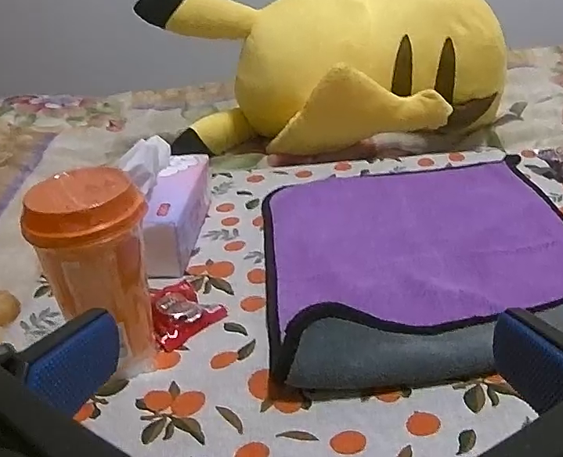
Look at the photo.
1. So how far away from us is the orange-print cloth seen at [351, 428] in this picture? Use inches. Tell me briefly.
13.5 inches from the camera.
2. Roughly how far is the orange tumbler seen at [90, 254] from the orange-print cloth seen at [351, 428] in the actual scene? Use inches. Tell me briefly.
Estimated: 7.4 inches.
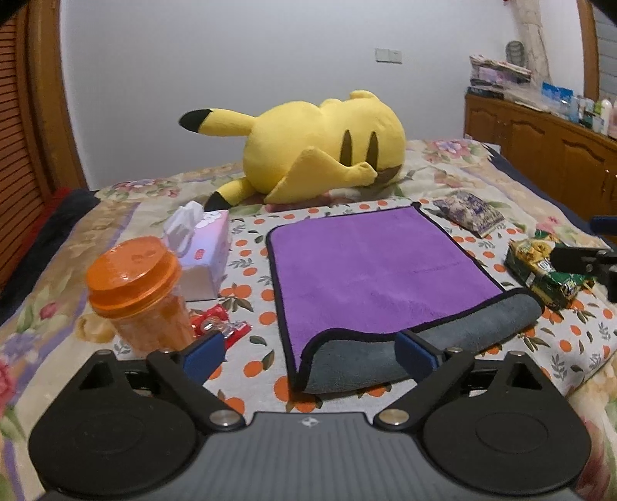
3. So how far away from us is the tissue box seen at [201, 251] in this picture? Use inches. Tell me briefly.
13.5 inches from the camera.
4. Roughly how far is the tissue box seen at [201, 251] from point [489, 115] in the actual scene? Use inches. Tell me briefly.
Estimated: 74.1 inches.
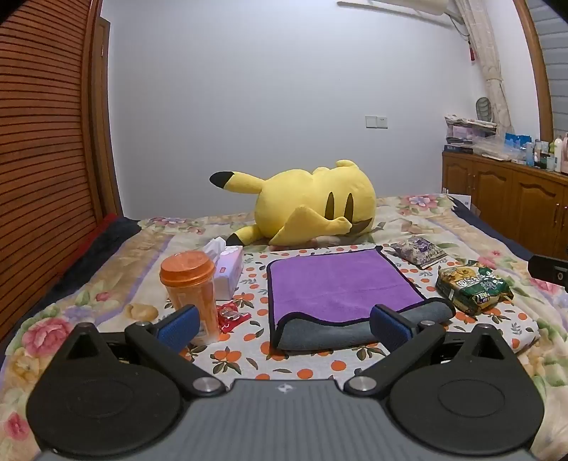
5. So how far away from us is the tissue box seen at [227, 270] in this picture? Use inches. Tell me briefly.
20.0 inches from the camera.
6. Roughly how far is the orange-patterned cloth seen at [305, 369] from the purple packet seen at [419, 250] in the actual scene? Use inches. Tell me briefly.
Estimated: 17.2 inches.
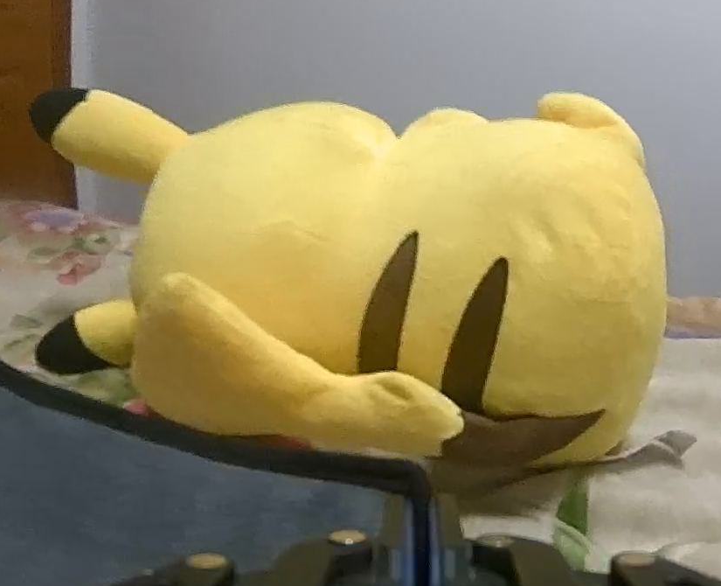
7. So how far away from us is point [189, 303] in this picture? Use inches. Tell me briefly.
13.1 inches from the camera.
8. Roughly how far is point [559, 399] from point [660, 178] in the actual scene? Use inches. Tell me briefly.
Estimated: 44.5 inches.
